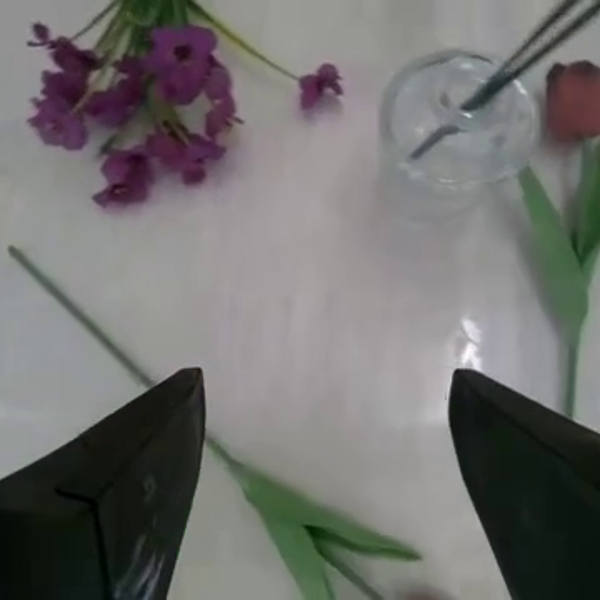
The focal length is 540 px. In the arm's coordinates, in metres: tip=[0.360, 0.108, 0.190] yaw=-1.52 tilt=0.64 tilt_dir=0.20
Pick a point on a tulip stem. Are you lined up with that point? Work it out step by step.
Tulip stem: at (134, 372)
Spot straight below the gripper: (337, 431)
Gap right in the picture ≈ -0.113 m
Gap up in the picture ≈ 0.032 m
Picture right, in the arm's axes = (cos(yaw), sin(yaw)) = (cos(-1.52), sin(-1.52)) = (0.051, -0.999)
Picture up, in the arm's axes = (-sin(yaw), cos(yaw)) = (0.999, 0.051)
Move = gap right × picture right + gap up × picture up = -0.113 × (0.051, -0.999) + 0.032 × (0.999, 0.051) = (0.026, 0.115) m
Target = tip + move = (0.360, 0.108) + (0.026, 0.115) = (0.386, 0.223) m
Length of the move = √(0.026² + 0.115²) = 0.118 m
Lined up (within 0.02 m)? 0.118 ≥ 0.02, so no
